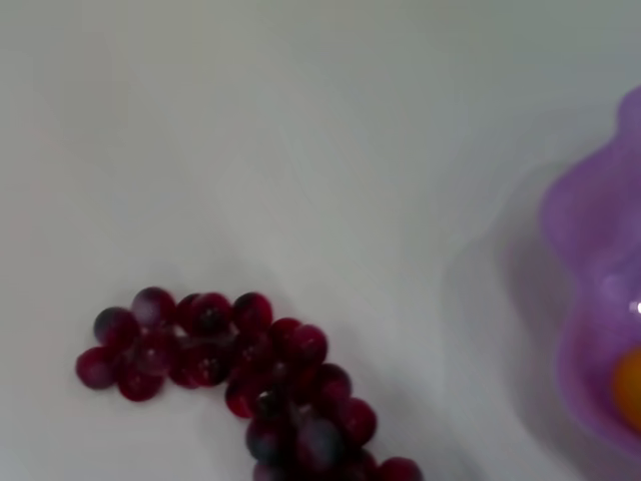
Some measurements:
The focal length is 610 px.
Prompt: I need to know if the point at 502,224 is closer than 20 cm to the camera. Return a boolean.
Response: false

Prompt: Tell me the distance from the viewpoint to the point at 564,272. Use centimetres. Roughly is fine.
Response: 30 cm

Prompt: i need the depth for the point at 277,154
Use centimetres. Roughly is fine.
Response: 32 cm

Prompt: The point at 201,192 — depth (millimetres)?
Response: 311 mm

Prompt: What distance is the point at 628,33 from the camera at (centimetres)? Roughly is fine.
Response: 35 cm

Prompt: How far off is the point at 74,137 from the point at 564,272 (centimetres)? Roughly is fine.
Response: 26 cm

